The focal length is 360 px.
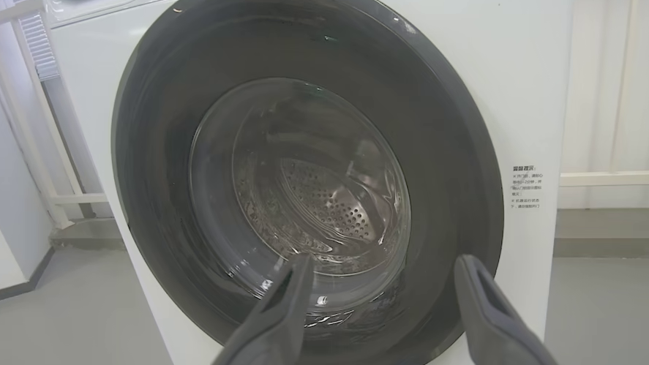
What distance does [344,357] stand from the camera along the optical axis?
423 mm

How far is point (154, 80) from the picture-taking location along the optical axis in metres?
0.411

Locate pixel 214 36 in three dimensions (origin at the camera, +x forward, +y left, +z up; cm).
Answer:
(36.6, 10.3, 13.8)

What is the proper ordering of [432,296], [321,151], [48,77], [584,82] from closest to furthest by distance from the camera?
[432,296], [321,151], [584,82], [48,77]

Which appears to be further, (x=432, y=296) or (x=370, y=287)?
(x=370, y=287)

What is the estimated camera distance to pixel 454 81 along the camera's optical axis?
0.283m

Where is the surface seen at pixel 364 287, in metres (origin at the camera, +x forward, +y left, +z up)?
(0.436, -0.048, -0.131)

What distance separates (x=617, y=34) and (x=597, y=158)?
1.176 feet

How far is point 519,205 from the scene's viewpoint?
338mm

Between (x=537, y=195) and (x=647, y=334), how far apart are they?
645 mm

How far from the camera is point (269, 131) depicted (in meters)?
0.439

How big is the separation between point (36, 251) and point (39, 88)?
0.635 metres

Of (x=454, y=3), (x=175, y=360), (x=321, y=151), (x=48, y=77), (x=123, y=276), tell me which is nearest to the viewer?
(x=454, y=3)

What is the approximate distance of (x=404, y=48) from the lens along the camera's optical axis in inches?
11.44

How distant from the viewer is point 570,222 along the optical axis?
3.445 feet

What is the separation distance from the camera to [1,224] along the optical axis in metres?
1.286

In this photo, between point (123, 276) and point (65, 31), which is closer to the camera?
point (65, 31)

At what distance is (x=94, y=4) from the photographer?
449mm

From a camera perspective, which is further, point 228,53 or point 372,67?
point 228,53

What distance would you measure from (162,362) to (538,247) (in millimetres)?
859

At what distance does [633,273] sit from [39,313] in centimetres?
175.3

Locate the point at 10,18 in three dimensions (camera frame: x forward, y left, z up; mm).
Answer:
(1442, 1137, 595)

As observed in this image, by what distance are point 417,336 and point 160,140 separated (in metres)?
0.370
